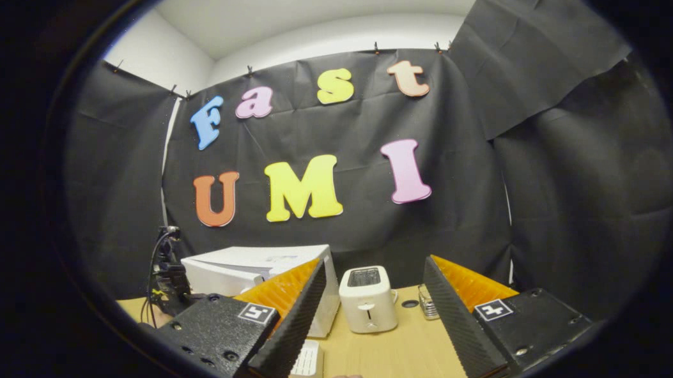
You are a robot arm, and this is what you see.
Next, the distance between point <519, 81> and point <374, 175>. Report lengths in millimeters.
Answer: Best guess: 781 mm.
Work out how far point <340, 48> is from point <195, 122>. Report lengths in millimeters.
Answer: approx 1173 mm
Is point <381, 317> less than 930 mm from the camera?
Answer: Yes
How much distance lies between point <208, 202> and point <381, 317>, point to point, in millimeters?
Answer: About 973 mm.
Work out how much farther point <340, 48> lies from the camera than point <195, 122> does. Report lengths in millimeters.
Answer: by 226 mm
